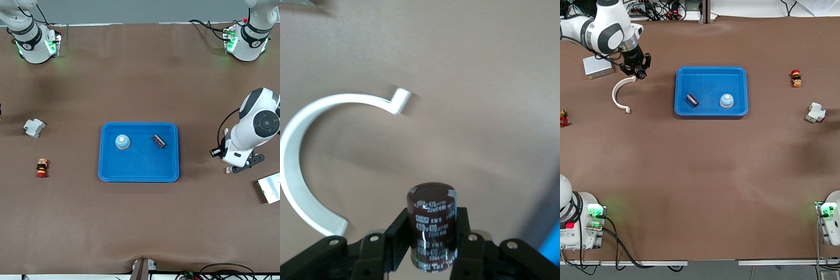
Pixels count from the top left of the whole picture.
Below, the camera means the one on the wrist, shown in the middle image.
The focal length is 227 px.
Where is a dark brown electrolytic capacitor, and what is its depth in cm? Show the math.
Location: (433, 221)
Edges: (411, 228), (455, 226)
Size in pixels = √((455 − 411)² + (228 − 226)²) = 44 px
Actual size ≈ 2.6 cm
Distance = focal length × actual size / size in pixels = 227 × 2.6 / 44 = 13.4 cm
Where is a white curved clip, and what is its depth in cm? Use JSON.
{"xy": [291, 169], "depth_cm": 24.0}
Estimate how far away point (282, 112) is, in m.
0.239
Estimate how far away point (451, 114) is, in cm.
24.1
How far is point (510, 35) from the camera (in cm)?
22.2
